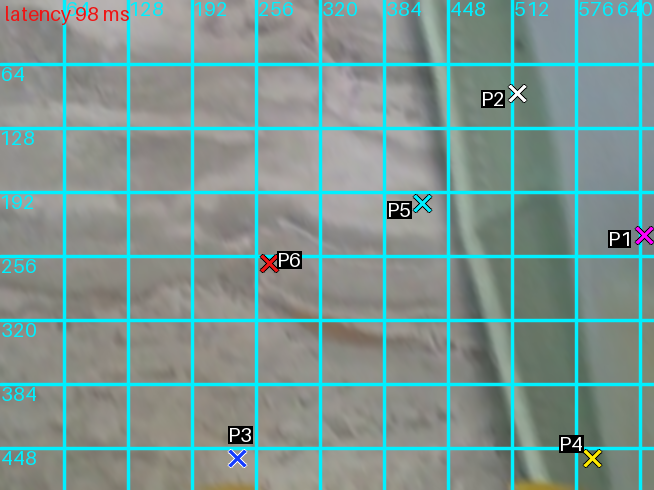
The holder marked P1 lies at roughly 15.7 centimetres from the camera.
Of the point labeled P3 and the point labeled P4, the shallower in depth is the point labeled P3.
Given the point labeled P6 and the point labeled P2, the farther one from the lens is the point labeled P2.
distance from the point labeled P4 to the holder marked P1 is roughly 4.3 centimetres
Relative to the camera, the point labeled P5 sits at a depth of 12.9 centimetres.
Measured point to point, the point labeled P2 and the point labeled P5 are 2.8 centimetres apart.
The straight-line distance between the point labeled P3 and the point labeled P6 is 2.6 centimetres.
